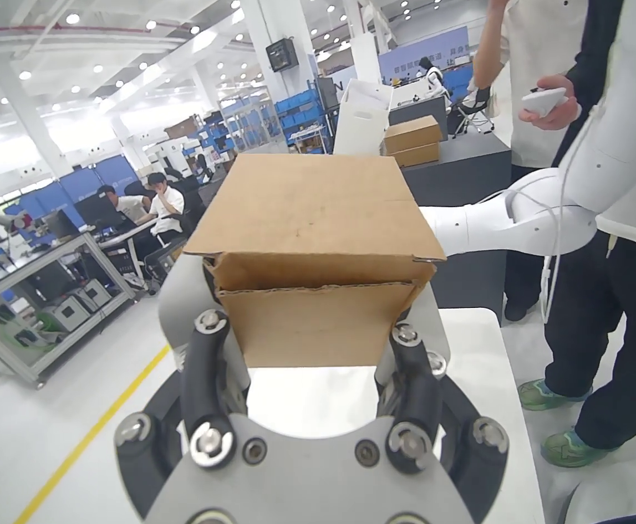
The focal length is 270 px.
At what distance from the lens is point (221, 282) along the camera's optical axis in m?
0.09

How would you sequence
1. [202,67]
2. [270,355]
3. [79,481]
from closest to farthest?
[270,355]
[79,481]
[202,67]

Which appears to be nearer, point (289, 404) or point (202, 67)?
point (289, 404)

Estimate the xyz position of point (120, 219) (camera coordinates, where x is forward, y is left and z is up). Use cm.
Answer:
(264.5, 206.0, 44.9)

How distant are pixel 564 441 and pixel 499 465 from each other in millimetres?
1249

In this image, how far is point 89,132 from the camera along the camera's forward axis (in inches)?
216.65

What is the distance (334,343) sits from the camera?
0.12 m

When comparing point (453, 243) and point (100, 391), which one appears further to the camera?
point (100, 391)

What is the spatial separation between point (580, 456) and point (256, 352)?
1281mm

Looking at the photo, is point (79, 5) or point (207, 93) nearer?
point (79, 5)

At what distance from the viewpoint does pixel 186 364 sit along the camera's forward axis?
0.08 meters

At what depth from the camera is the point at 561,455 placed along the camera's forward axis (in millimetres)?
821

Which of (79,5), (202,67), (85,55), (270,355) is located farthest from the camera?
(202,67)

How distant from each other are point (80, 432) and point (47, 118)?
6.58m

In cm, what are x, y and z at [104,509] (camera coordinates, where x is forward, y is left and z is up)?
(109.3, 102.0, -118.6)

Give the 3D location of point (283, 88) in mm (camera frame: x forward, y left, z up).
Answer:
(6309, 826, 4184)

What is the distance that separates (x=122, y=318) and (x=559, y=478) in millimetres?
3481

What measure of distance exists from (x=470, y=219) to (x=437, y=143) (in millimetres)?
741

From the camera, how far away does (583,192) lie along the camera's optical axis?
0.33 metres

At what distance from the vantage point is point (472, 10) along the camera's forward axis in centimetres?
587.1

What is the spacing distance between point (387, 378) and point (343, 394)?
1.816 feet

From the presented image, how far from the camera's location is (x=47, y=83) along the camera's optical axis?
473.6 cm

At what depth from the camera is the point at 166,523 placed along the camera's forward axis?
0.147 feet
